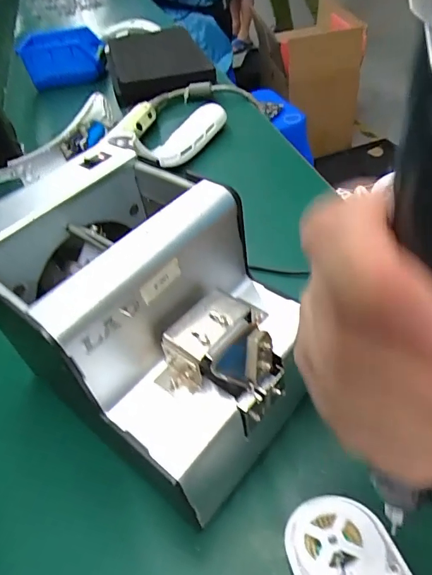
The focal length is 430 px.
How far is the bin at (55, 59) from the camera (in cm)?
79.9
